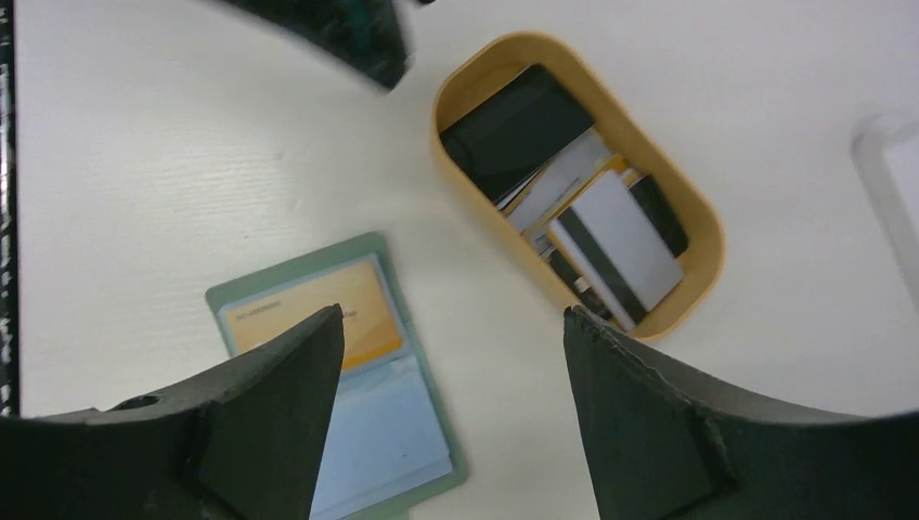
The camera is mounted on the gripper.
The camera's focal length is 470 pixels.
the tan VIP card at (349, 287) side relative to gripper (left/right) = Left
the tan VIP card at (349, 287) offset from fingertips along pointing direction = 78 millimetres
